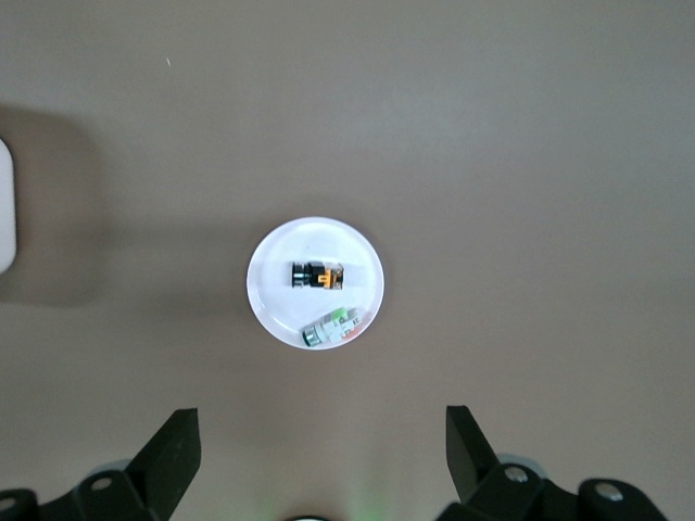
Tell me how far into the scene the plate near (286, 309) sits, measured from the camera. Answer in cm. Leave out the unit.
58.9
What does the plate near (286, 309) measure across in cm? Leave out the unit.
18.6
